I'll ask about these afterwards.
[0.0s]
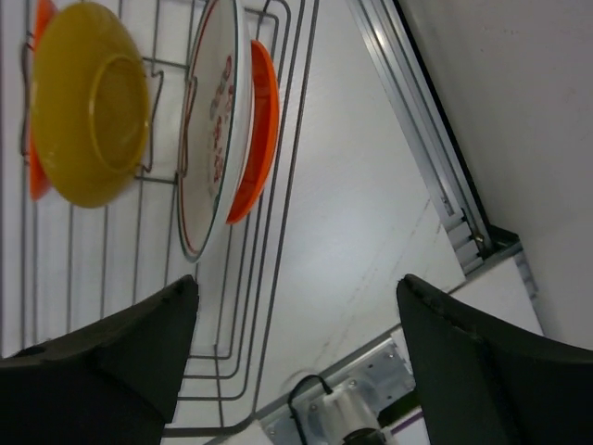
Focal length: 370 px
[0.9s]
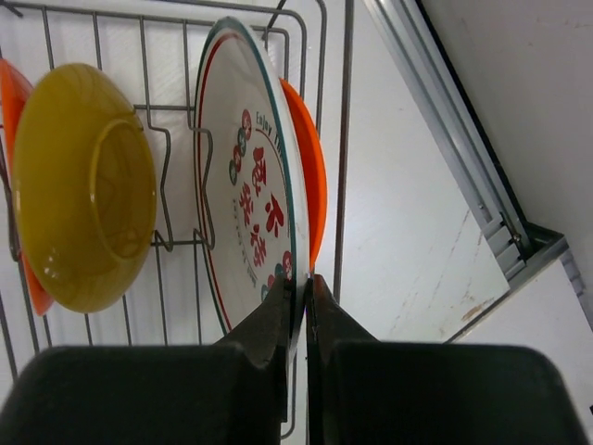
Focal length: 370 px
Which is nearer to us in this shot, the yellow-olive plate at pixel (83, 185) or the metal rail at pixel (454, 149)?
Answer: The yellow-olive plate.
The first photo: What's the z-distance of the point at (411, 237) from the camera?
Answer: 44.6 centimeters.
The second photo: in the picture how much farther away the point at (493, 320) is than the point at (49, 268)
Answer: 26.3 centimeters.
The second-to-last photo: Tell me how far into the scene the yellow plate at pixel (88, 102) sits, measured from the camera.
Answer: 23.5 centimeters.
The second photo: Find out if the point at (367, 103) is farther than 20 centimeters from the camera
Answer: Yes.
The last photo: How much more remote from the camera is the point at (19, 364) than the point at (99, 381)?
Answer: 28.4 centimeters.
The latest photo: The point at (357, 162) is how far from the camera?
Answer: 34.8 centimeters.
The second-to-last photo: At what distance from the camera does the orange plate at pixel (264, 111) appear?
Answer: 24.6 centimeters.
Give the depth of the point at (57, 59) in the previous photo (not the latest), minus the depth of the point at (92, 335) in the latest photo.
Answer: -11.0 centimeters.
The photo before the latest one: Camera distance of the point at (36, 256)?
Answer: 35.9 centimeters.
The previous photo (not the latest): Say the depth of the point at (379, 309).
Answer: 46.0 centimeters.
